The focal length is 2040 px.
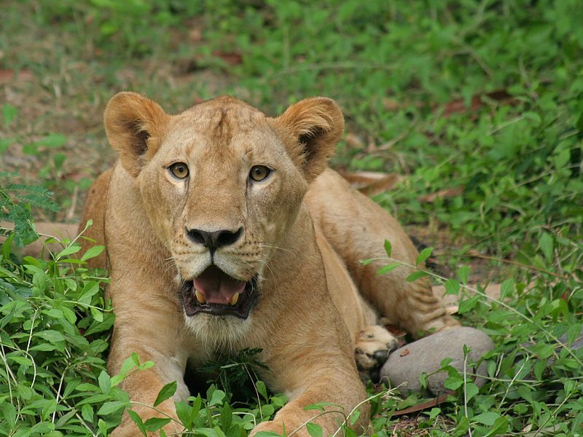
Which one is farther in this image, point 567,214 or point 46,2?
point 46,2

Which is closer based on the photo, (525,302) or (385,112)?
(525,302)

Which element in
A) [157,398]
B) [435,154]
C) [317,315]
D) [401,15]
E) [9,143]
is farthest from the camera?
[401,15]

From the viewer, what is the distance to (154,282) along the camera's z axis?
788cm

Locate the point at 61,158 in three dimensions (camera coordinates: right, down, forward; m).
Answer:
(-1.40, -0.37, 12.37)

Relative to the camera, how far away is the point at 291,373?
800cm

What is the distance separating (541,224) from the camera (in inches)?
461

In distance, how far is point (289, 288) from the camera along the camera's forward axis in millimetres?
8141

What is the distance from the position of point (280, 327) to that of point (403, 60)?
859 centimetres

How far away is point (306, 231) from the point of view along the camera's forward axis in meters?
8.46

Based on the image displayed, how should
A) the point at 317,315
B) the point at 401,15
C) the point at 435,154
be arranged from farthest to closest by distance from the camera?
the point at 401,15 > the point at 435,154 > the point at 317,315

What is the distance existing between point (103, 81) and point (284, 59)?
5.10 ft

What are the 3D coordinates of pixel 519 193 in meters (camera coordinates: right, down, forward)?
(1.37, -0.15, 12.20)

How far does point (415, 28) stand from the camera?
1698cm

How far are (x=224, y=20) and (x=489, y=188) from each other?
6724 millimetres

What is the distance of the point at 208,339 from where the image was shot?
7768 millimetres

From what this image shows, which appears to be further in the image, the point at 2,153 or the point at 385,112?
the point at 385,112

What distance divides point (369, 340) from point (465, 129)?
16.1ft

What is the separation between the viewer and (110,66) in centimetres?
1667

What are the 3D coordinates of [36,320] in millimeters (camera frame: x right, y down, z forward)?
(-902, 363, 7216)

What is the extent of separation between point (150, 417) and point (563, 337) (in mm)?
2711

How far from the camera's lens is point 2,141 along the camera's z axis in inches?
444

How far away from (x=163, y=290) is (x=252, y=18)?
10.7 metres
